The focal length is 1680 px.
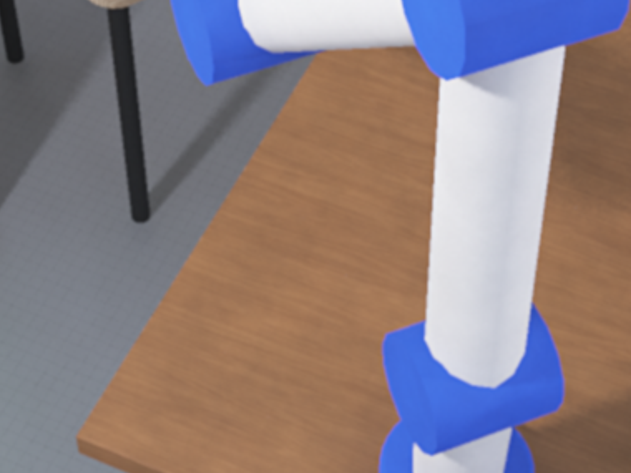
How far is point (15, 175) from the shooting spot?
8.103 feet

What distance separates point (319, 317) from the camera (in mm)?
1446

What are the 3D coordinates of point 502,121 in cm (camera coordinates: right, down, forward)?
(10.8, -6.6, 97.1)

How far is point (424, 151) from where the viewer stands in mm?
1562

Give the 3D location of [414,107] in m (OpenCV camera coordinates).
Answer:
(0.094, -0.123, 1.596)

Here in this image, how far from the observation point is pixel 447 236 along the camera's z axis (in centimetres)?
106.7

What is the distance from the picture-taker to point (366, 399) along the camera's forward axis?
1.397 m

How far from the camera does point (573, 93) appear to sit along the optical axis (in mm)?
1609

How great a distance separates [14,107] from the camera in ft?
8.370

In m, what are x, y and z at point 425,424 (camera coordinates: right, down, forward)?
(0.077, 0.132, 1.184)

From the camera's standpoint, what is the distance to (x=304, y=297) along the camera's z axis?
1.459 m

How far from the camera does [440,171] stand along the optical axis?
3.403 ft
